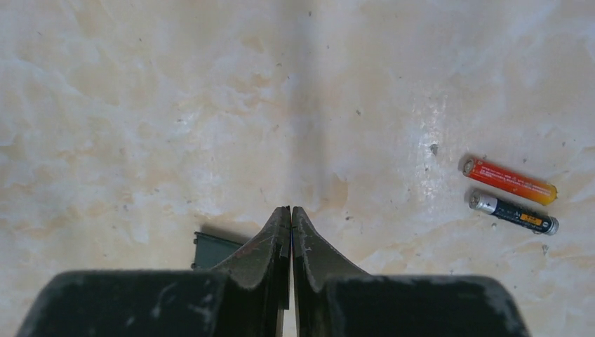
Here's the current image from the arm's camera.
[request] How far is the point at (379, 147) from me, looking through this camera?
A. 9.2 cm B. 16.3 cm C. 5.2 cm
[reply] B
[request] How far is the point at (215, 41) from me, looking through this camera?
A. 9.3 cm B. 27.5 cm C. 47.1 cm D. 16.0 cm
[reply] D
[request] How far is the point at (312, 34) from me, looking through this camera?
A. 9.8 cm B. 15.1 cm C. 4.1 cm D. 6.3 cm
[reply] B
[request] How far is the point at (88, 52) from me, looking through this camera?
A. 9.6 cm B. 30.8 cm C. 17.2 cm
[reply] C
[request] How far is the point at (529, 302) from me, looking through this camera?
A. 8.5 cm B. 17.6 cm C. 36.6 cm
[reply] B
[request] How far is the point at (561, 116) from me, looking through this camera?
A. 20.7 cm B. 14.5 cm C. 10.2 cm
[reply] B
